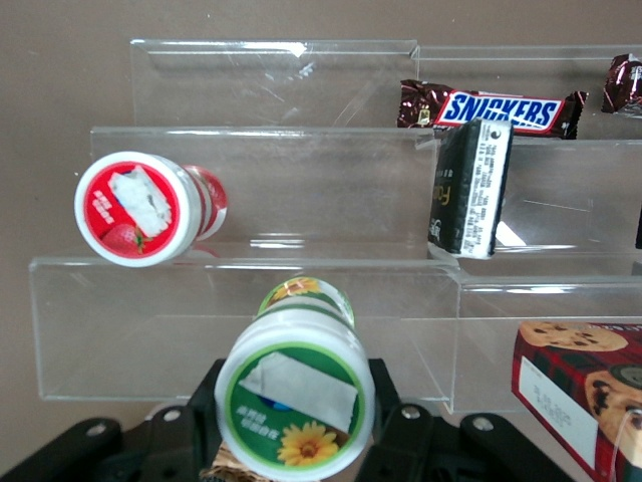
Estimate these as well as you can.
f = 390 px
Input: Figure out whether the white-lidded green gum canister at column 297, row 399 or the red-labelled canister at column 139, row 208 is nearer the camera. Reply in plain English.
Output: Depth-wise, of the red-labelled canister at column 139, row 208 and the white-lidded green gum canister at column 297, row 399, the nearer is the white-lidded green gum canister.
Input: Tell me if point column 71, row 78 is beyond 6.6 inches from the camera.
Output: yes
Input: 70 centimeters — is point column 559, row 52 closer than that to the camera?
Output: yes
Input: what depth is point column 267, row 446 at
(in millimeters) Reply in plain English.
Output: The range from the camera to point column 267, row 446 is 125 millimeters.
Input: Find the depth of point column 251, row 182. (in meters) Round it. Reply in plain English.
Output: The camera sees point column 251, row 182 at a depth of 0.35 meters.
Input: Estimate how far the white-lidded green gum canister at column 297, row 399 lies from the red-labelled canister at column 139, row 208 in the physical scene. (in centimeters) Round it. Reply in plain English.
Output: From the red-labelled canister at column 139, row 208 to the white-lidded green gum canister at column 297, row 399 it is 12 centimeters.
